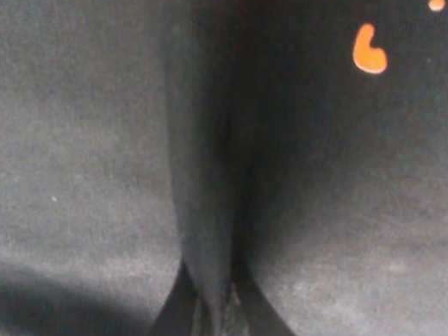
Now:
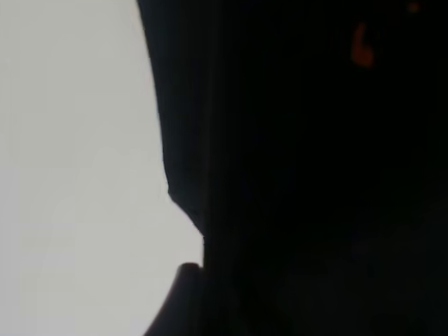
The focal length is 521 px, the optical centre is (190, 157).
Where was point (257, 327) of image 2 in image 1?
on the gripper
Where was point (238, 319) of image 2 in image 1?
on the gripper
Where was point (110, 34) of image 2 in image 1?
out of view
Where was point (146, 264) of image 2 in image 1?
out of view
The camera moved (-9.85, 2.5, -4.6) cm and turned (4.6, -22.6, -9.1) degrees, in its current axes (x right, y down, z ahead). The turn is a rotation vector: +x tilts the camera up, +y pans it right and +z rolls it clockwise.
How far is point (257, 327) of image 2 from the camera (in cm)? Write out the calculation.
Same point in image 1: it moves with the camera, so can't triangulate
Depth by eye ~ 9.1 cm
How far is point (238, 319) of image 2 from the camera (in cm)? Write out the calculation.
Same point in image 1: it moves with the camera, so can't triangulate
Depth by eye ~ 9.3 cm
